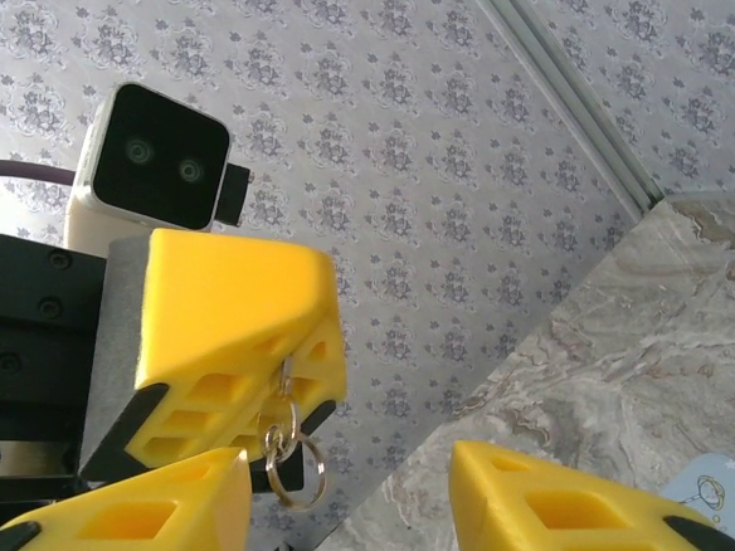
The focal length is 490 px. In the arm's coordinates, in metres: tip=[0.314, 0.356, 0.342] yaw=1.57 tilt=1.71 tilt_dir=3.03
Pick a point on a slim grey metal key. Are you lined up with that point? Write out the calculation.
Slim grey metal key: at (282, 379)
Spot straight below the gripper: (349, 467)
Offset right in the picture ≈ -0.004 m
Offset up in the picture ≈ 0.015 m
Picture right, in the arm's axes = (cos(yaw), sin(yaw)) = (cos(1.57), sin(1.57)) = (0.001, 1.000)
Picture up, in the arm's axes = (-sin(yaw), cos(yaw)) = (-1.000, 0.001)
Move = offset right × picture right + offset up × picture up = -0.004 × (0.001, 1.000) + 0.015 × (-1.000, 0.001) = (-0.015, -0.004) m
Target = tip + move = (0.314, 0.356) + (-0.015, -0.004) = (0.299, 0.352) m
Distance to move = √((-0.015)² + (-0.004)²) = 0.016 m
Lined up (within 0.02 m)? 0.016 < 0.02, so yes
